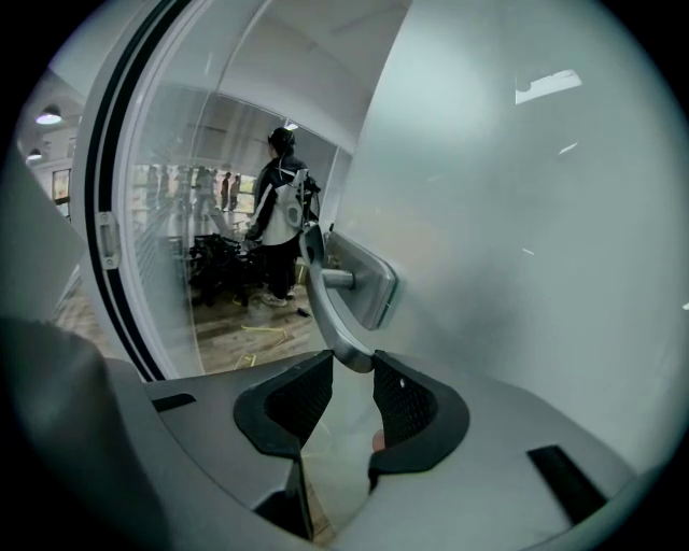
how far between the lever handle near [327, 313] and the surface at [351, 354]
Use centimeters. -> ~3.2 centimeters
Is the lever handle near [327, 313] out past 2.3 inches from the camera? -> yep
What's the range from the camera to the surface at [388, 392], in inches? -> 3.0 inches from the camera.
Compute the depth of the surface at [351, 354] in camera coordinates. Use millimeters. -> Close to 95 millimeters.
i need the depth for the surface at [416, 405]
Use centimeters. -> About 5.9 centimeters from the camera.
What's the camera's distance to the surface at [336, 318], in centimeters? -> The surface at [336, 318] sits about 10.8 centimeters away.
